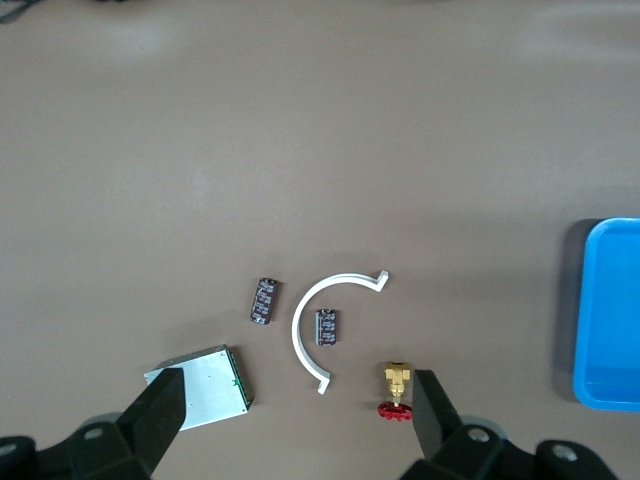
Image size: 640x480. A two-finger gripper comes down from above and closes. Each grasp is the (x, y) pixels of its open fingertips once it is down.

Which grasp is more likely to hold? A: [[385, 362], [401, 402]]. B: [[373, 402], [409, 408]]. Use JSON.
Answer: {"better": "B", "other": "finger_hits_object"}

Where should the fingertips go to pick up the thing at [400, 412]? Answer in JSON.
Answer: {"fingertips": [[380, 386], [409, 387]]}

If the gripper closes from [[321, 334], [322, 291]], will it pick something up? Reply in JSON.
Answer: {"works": false, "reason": "finger_hits_object"}

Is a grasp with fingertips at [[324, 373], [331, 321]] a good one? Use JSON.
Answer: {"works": false, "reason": "finger_hits_object"}

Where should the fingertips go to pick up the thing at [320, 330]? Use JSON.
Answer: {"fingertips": [[309, 324], [342, 324]]}

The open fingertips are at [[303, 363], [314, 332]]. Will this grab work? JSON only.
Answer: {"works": false, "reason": "blocked"}

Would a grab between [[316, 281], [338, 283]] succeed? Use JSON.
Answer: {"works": false, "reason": "too_narrow"}

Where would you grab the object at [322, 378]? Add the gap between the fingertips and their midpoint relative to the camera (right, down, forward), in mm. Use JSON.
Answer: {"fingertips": [[293, 299], [311, 308]], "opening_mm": 29, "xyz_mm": [-30, 86, 565]}

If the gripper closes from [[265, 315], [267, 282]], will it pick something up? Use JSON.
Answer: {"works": false, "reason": "too_narrow"}

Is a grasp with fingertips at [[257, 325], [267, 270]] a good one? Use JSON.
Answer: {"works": true}

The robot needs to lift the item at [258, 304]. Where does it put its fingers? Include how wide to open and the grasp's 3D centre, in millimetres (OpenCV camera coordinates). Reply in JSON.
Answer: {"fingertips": [[250, 294], [282, 303]], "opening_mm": 49, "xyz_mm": [-83, 80, 568]}

